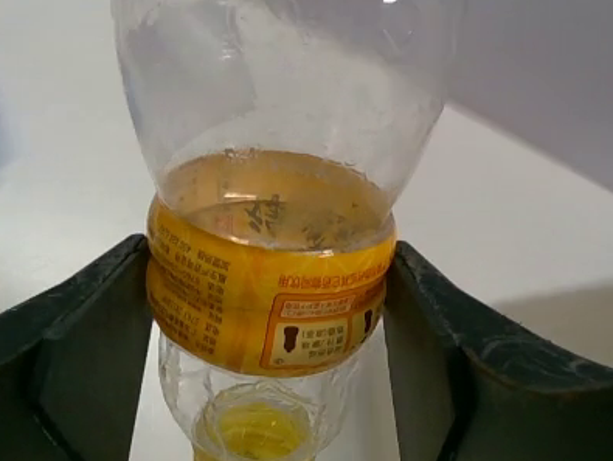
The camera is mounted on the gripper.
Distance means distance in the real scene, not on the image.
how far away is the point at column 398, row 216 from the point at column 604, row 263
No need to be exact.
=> 0.31 m or so.
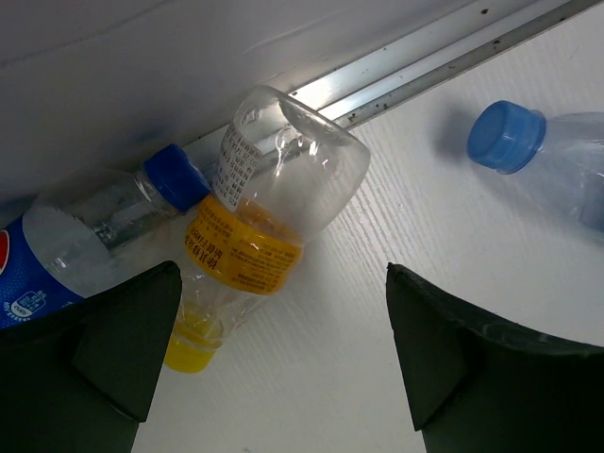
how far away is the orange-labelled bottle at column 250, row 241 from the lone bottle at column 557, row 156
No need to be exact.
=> 0.16 m or so.
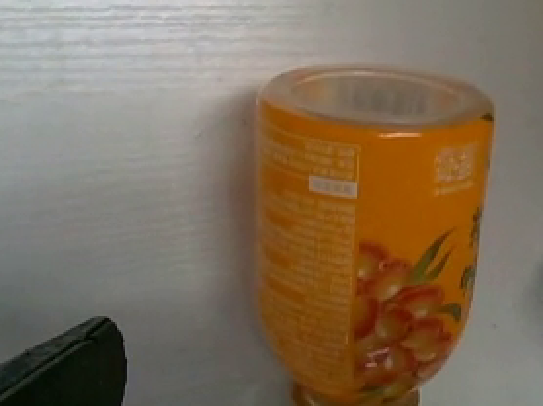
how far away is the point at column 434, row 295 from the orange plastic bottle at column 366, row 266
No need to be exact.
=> 0.02 m or so.
